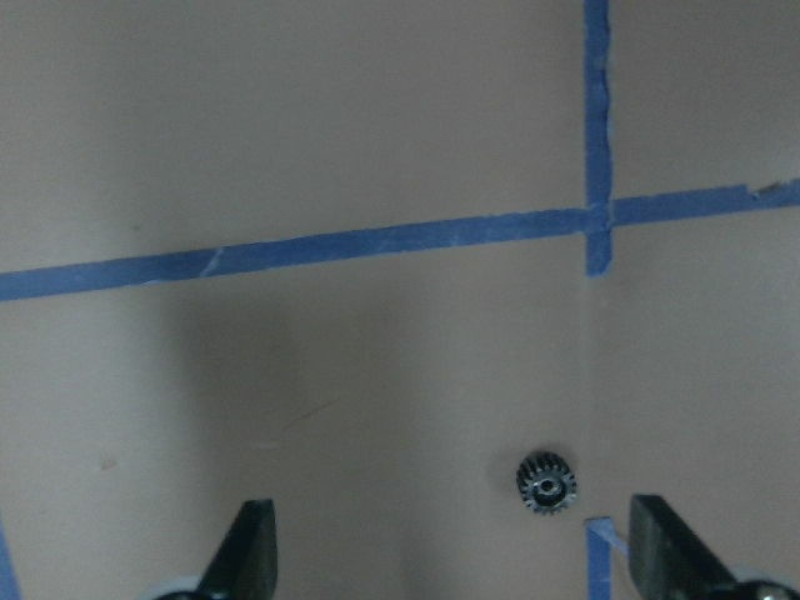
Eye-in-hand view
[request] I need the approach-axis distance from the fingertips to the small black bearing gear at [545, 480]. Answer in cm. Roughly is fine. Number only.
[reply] 7
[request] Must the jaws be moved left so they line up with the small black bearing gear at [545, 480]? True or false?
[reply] false
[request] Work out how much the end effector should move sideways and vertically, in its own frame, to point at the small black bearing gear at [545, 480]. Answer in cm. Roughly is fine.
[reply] right: 4; down: 2
